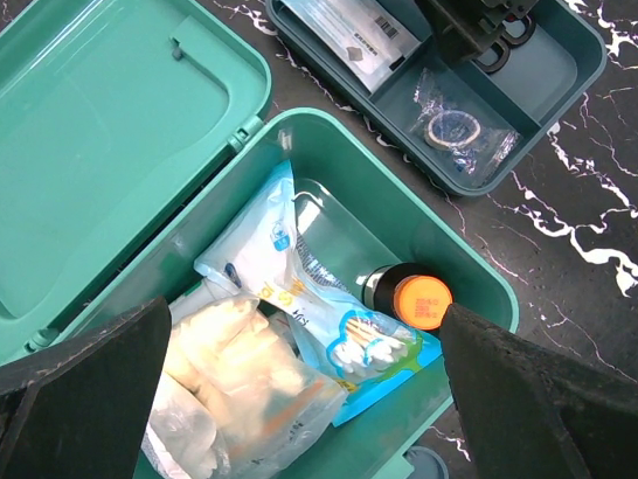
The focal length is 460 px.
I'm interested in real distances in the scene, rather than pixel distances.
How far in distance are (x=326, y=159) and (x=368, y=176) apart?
0.042m

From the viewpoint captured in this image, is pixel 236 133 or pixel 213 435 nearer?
pixel 236 133

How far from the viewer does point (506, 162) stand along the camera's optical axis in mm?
331

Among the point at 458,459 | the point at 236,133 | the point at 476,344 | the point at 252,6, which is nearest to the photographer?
the point at 476,344

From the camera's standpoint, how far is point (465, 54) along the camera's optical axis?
0.288 meters

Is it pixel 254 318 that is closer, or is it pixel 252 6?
pixel 254 318

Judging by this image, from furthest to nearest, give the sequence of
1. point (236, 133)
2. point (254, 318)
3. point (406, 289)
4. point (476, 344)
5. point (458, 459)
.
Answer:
point (458, 459)
point (254, 318)
point (406, 289)
point (236, 133)
point (476, 344)

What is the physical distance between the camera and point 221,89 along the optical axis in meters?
0.253

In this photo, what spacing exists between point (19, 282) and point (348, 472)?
0.208 meters

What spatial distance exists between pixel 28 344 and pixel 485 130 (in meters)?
0.326

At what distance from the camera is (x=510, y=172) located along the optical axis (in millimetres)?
353

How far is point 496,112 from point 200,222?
0.243 m

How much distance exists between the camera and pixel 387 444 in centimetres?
22.8

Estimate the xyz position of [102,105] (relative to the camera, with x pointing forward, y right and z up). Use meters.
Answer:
(0.268, -0.128, 0.079)

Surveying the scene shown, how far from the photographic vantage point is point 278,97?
0.351m

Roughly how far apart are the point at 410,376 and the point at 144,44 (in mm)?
255

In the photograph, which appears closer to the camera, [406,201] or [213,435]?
[406,201]

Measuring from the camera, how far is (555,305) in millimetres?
345

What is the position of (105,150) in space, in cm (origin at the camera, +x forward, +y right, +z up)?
(26.1, -12.3, 5.2)

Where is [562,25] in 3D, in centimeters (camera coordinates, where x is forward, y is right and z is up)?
(34.5, 18.1, 15.9)

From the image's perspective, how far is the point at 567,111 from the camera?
35.8cm

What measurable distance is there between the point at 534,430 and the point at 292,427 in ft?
0.663

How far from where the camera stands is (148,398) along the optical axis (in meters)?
0.130
